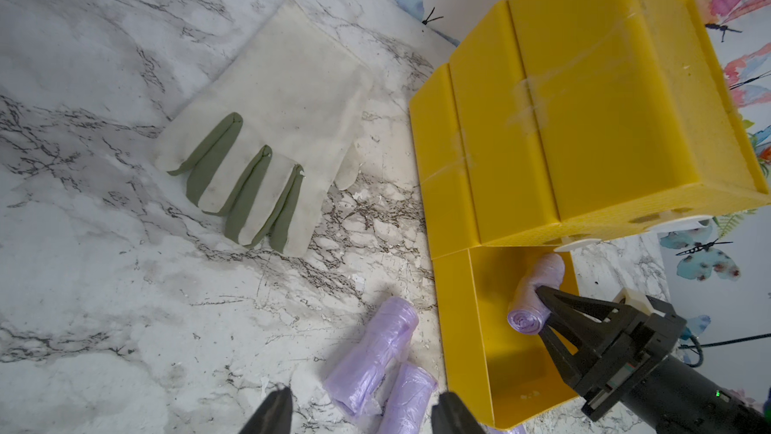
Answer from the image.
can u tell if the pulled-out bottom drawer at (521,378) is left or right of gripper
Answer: From what I can see, right.
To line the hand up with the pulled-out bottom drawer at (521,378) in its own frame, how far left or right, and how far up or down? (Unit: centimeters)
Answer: The gripper should go 20.1 cm to the right and 22.1 cm down.
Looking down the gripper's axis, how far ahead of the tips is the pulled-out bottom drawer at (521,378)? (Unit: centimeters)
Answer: About 18.7 cm along the axis.
